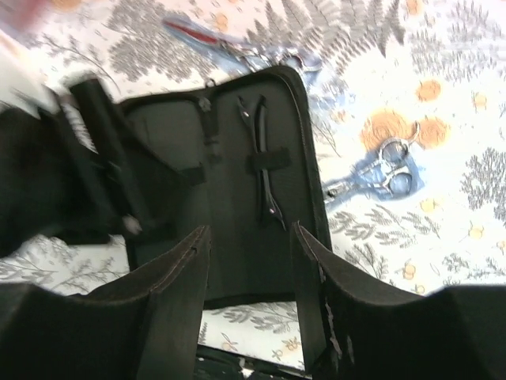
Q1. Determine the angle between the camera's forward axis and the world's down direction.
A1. Roughly 8°

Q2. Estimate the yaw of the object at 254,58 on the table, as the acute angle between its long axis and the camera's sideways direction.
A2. Roughly 19°

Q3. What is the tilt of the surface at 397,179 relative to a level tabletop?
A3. Roughly 1°

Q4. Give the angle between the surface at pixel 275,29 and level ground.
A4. Roughly 0°

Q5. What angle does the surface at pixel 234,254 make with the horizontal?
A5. Roughly 1°

